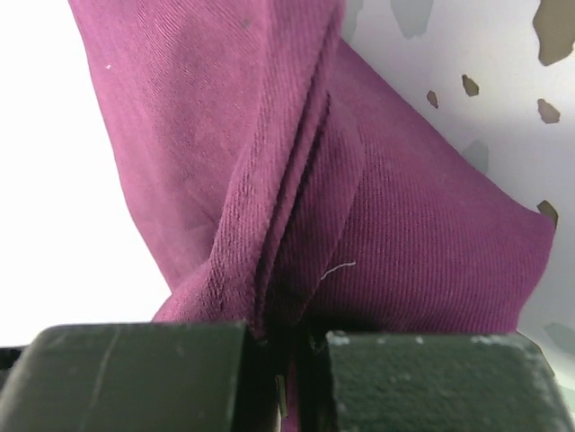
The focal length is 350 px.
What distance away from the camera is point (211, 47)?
0.09 m

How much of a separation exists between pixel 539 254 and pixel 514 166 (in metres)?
0.02

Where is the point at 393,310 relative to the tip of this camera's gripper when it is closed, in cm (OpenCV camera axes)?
(2.5, 0.3, -6.5)

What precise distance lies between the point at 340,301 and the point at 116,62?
4.25 inches

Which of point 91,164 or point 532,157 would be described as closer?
point 532,157

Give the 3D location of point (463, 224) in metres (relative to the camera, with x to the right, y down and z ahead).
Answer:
(0.042, 0.001, 0.087)

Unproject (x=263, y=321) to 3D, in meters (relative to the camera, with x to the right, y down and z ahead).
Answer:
(-0.007, 0.023, 0.082)

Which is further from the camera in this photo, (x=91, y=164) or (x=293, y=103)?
(x=91, y=164)

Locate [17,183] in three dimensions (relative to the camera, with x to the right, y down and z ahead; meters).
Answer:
(-0.481, -0.067, 0.605)

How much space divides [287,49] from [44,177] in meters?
0.71

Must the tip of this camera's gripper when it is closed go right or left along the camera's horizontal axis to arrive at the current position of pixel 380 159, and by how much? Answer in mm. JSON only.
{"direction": "right", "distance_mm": 22}

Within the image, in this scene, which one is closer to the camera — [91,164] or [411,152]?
[411,152]

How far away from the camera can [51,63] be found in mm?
590

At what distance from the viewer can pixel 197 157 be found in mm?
109

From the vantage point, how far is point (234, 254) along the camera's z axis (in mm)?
77

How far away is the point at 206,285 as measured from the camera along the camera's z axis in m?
0.08

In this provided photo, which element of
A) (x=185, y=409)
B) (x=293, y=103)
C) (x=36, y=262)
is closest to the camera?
(x=185, y=409)

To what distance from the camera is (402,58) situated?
4.09 inches

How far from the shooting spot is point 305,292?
0.272 feet

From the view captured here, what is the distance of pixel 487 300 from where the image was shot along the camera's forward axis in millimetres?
86

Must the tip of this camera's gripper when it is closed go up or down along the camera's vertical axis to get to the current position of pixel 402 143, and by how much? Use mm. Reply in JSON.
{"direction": "up", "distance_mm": 38}

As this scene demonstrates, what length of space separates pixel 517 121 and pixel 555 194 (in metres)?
0.02

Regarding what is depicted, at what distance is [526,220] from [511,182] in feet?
0.04

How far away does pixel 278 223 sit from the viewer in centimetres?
7.6

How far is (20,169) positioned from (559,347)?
755 millimetres

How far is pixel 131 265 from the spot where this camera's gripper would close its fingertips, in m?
0.69

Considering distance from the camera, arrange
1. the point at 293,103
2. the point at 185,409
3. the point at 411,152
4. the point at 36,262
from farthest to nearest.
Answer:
1. the point at 36,262
2. the point at 411,152
3. the point at 293,103
4. the point at 185,409
